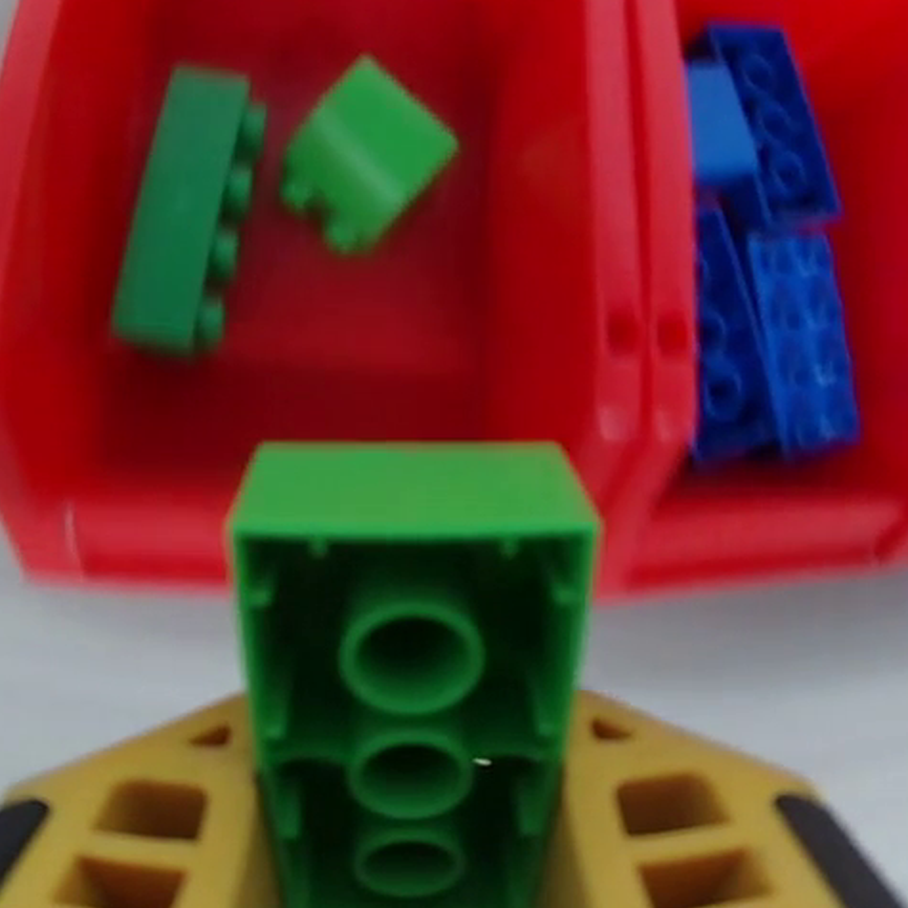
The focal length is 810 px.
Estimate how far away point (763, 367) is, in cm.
20.0
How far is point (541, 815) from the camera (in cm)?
6.8
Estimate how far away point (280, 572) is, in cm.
7.1
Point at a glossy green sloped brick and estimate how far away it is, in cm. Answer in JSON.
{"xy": [364, 157], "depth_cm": 18.5}
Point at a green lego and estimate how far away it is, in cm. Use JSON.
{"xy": [411, 580], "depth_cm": 6.8}
